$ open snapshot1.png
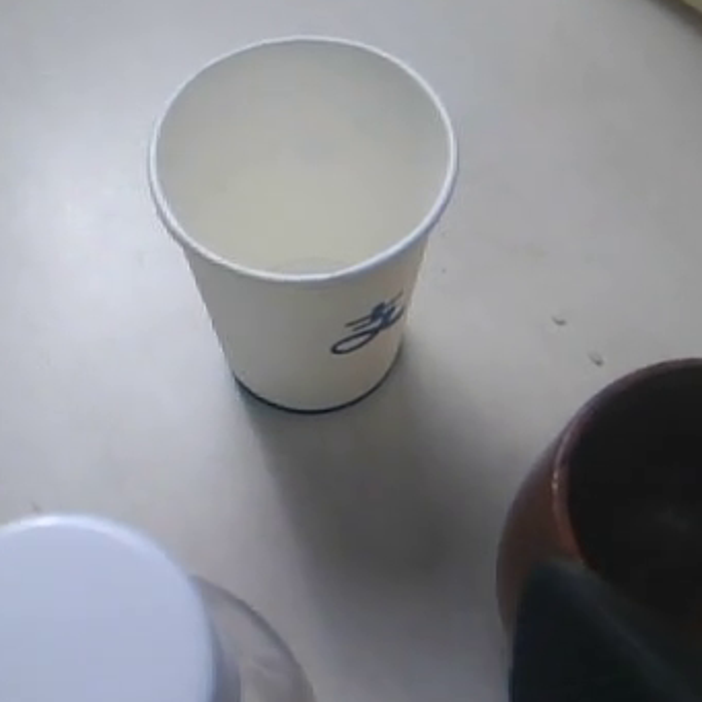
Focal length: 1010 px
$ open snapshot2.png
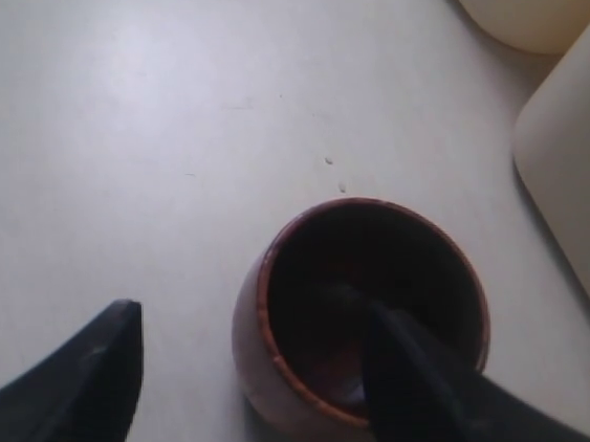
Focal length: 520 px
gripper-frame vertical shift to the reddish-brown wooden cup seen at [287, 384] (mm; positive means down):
+20
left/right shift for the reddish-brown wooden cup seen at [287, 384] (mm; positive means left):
-8
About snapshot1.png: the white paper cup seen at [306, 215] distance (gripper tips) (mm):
206
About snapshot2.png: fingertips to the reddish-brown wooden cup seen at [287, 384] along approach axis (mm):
8
